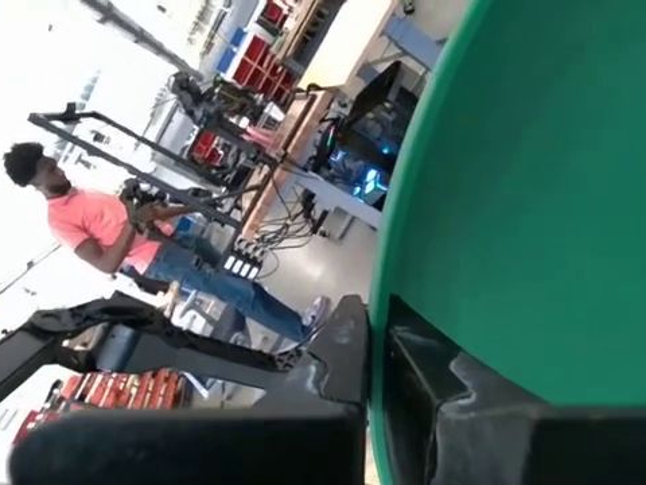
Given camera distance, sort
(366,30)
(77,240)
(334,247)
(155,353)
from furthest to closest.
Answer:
(334,247), (77,240), (366,30), (155,353)

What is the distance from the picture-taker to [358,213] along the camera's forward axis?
2247 millimetres

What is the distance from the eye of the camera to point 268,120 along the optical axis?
2439 millimetres

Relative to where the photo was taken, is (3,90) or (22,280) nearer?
(3,90)

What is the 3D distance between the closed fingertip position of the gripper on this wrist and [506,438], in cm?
6.8

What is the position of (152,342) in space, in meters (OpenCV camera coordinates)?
(-0.196, 0.115, 0.505)

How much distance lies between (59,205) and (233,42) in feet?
10.350

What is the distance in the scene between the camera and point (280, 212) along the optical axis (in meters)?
2.177

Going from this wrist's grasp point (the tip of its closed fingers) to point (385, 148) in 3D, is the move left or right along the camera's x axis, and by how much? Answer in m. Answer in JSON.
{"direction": "right", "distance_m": 0.351}

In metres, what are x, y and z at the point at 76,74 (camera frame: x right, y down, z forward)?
(-2.203, -1.496, 3.875)

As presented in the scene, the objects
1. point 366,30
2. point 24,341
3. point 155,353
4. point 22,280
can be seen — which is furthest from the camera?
point 22,280

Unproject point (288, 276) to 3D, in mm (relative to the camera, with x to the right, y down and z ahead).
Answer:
(-282, 282, 3630)

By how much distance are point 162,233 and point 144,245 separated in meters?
0.108

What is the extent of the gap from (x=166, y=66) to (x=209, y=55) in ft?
1.608

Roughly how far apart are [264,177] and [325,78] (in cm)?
56.6

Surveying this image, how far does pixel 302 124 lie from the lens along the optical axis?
2008mm

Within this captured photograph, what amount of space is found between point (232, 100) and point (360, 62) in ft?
3.130

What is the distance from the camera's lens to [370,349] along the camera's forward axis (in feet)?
0.293

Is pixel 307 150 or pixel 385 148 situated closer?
pixel 307 150

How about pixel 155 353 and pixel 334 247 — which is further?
pixel 334 247

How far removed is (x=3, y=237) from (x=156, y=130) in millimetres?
1724

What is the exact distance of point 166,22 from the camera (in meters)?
4.589

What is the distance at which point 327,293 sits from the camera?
2930mm

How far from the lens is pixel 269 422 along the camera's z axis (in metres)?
0.035

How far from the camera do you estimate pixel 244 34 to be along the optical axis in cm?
466.8

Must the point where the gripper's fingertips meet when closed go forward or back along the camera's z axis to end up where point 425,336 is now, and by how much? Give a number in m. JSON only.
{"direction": "back", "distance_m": 0.028}

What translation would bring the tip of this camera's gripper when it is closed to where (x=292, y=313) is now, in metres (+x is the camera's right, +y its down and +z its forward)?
(-0.191, 0.403, 2.510)
